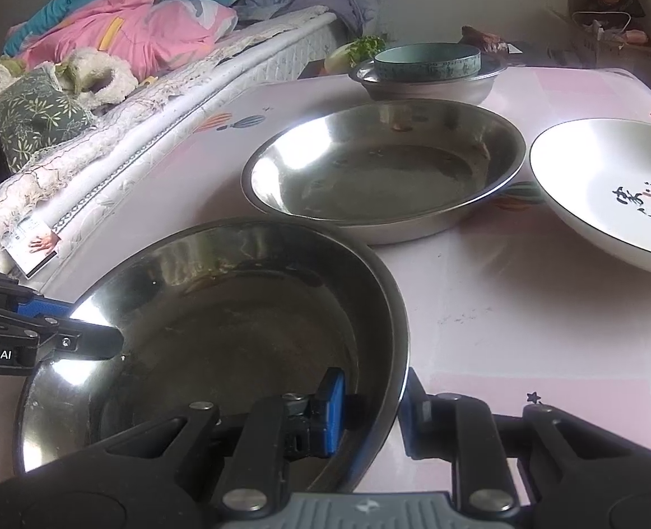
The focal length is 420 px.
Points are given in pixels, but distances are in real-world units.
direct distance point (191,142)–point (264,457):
49.1 cm
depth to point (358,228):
22.5 cm
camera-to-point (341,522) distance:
5.1 cm
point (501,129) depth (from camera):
27.7 cm
